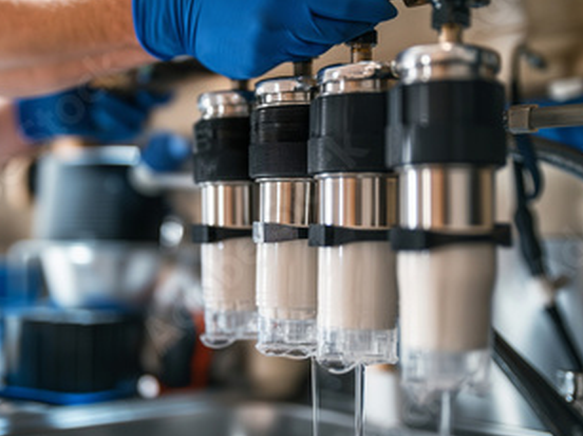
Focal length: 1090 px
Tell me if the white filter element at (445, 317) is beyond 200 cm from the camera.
Nope
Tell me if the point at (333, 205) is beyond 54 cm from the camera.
Yep
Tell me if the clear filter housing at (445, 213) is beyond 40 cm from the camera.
Yep
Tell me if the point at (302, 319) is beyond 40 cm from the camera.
Yep
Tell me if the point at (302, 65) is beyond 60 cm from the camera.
Yep
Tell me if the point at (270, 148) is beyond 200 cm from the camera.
Nope
